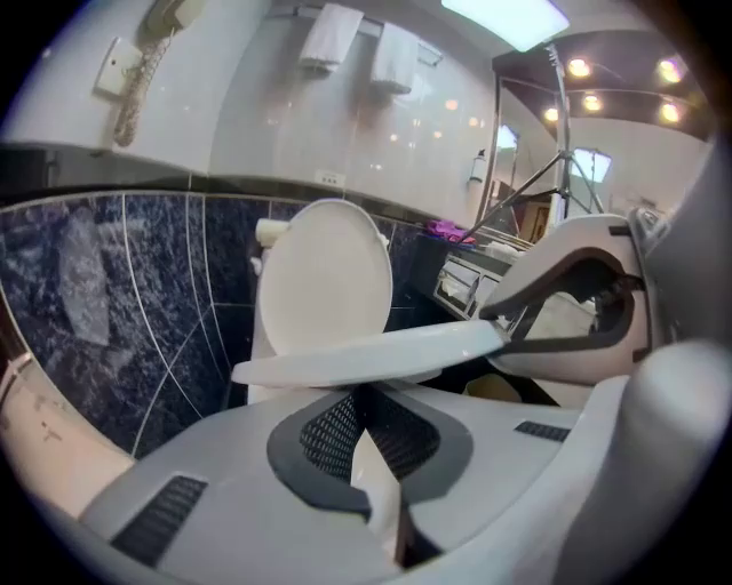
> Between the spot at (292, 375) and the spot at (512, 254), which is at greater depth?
The spot at (512, 254)
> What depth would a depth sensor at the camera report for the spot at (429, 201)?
About 662 mm
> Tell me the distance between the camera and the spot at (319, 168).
About 492 mm
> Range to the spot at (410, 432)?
About 65 mm
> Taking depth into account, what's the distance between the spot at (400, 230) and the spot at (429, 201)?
About 183 mm
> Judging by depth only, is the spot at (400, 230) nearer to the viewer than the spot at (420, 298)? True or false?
True
